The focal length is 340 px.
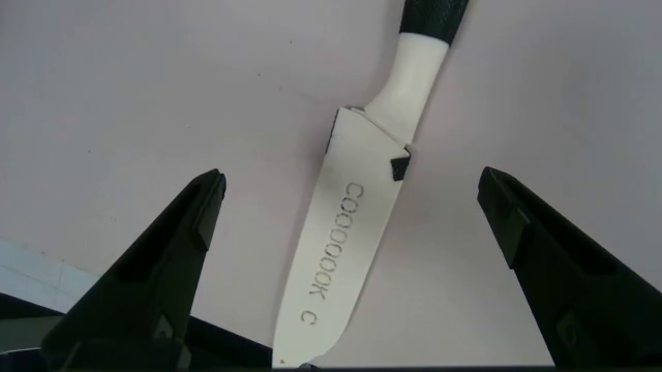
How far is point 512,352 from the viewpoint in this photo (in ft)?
0.63

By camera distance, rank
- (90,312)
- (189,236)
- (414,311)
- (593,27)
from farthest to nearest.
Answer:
(414,311), (593,27), (189,236), (90,312)

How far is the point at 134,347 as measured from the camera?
0.06 m

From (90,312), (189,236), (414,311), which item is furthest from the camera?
(414,311)

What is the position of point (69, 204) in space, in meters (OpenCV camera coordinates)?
(-0.159, 0.011, 0.206)

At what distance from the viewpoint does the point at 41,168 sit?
0.20 meters

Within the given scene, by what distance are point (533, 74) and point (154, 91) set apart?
192 mm

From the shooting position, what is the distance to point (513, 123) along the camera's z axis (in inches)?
6.48

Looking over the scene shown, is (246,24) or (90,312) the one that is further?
(246,24)

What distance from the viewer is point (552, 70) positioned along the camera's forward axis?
15.7cm

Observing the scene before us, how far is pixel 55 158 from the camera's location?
200 millimetres

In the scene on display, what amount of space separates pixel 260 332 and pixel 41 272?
0.494ft

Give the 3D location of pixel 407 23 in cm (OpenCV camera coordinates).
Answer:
(3.5, -7.3, 15.1)

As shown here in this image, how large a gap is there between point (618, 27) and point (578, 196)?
7.9 cm

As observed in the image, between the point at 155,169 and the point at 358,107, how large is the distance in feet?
0.39

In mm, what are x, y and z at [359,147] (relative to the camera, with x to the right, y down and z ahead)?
(15, -19, 167)

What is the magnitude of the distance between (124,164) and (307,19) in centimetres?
13.2

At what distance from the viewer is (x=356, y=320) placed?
200mm

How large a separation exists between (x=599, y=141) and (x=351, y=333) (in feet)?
0.54

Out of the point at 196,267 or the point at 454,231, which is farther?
the point at 454,231

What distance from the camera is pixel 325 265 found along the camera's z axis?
0.593 ft

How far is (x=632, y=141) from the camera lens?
16.0 cm

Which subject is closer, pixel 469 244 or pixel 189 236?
pixel 189 236
